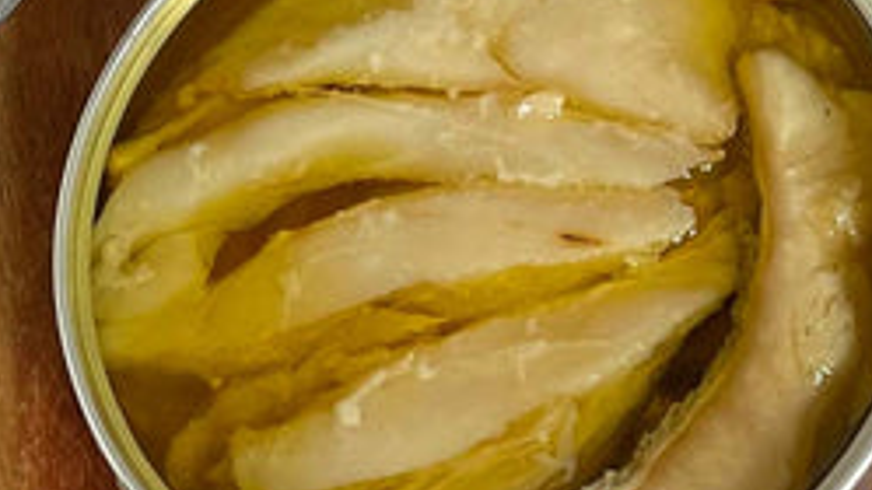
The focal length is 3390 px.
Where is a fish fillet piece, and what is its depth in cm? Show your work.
Position in the image: (348, 148)
Edge pixels: (96, 225), (691, 141)
Size in the image = sqrt((691 - 96)^2 + (225 - 141)^2) = 601 px
True size ≈ 5.8 cm
Depth = focal length * true size / size in the image = 3390 * 5.8 / 601 = 32.7 cm
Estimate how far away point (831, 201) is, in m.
0.330
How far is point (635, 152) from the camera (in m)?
0.329
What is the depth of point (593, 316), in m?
0.321
